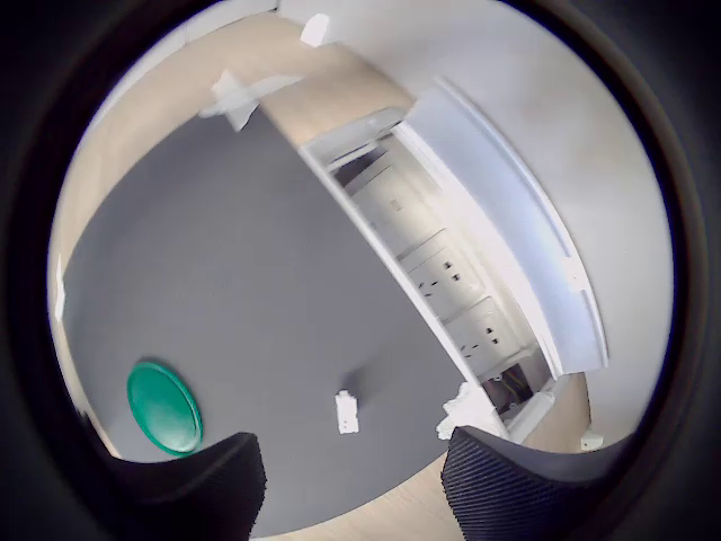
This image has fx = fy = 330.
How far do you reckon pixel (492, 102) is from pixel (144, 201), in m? 0.303m
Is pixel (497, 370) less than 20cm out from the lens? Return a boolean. false
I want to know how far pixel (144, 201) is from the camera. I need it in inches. 7.8in
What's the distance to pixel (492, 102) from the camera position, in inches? 7.1in
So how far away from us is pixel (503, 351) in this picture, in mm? 327mm
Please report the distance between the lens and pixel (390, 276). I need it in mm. 231mm
